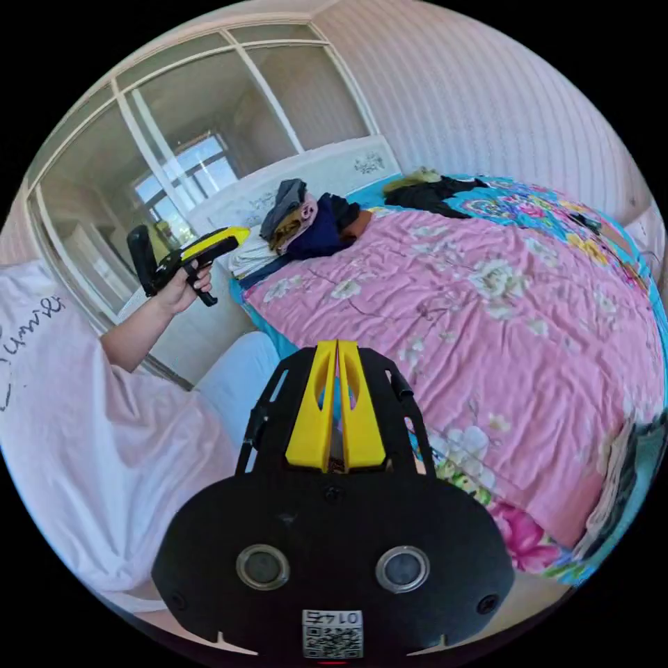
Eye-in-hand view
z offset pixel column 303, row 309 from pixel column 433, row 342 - 0.20 m.
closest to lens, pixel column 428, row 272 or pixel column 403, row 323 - Pixel column 403, row 323.
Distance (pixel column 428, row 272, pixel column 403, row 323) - 0.18 m.
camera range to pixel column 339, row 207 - 0.65 m.
